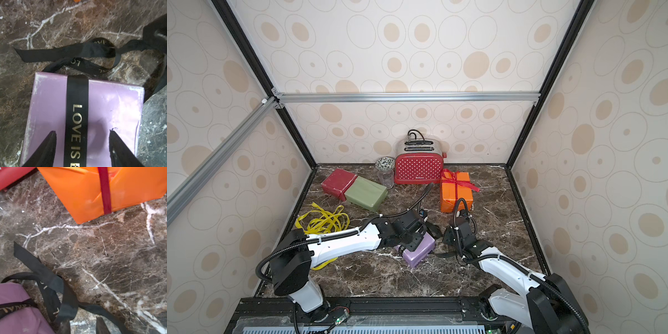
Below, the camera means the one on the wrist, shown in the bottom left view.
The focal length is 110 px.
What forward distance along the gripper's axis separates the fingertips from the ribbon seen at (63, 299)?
3.9 cm
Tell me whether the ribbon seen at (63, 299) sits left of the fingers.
yep
